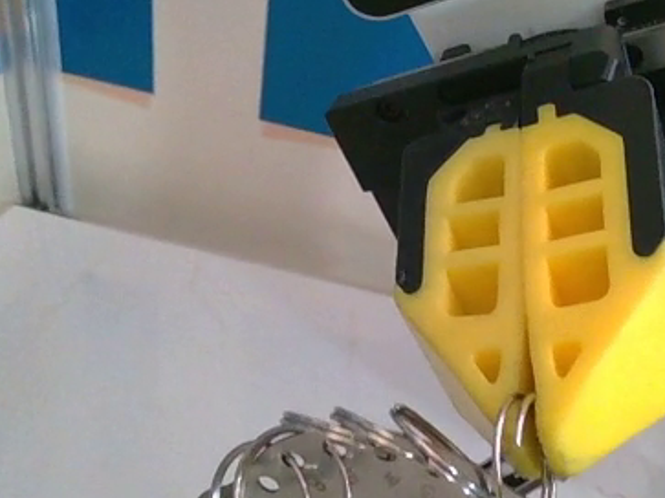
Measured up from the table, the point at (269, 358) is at 0.0 centimetres.
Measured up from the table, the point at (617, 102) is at 38.9 centimetres.
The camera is 43.1 centimetres above the table.
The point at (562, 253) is 37.0 centimetres above the table.
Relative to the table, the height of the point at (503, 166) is 37.3 centimetres.
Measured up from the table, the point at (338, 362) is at 0.0 centimetres.
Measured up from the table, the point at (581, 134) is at 38.3 centimetres.
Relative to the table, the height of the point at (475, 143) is 37.4 centimetres.
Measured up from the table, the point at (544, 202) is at 37.3 centimetres.
